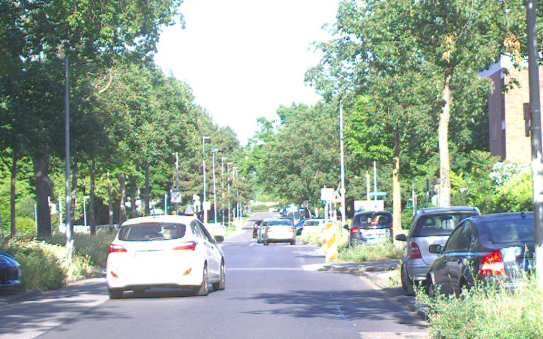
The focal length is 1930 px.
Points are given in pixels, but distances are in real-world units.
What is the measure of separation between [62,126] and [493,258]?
3457cm

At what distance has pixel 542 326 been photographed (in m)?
17.7

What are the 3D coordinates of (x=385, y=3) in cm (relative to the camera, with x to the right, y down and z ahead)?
(239, -345, 4050)

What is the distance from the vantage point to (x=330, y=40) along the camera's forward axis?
192 ft

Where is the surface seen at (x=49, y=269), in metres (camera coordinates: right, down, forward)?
(-4.66, 2.09, 40.59)

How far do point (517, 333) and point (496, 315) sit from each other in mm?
3511

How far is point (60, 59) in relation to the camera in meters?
57.6

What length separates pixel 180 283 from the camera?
34.7m

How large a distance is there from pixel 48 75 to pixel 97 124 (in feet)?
6.70

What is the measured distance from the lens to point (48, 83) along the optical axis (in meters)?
57.7

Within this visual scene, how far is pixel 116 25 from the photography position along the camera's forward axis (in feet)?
136

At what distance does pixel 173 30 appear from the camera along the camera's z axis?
44303 millimetres

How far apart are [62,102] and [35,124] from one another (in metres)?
1.32

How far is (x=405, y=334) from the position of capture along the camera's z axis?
24.0 metres

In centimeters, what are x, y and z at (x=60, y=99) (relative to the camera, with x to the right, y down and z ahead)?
(-633, -207, 5804)

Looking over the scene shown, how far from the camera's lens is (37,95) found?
191 ft

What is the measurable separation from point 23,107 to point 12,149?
2928 mm
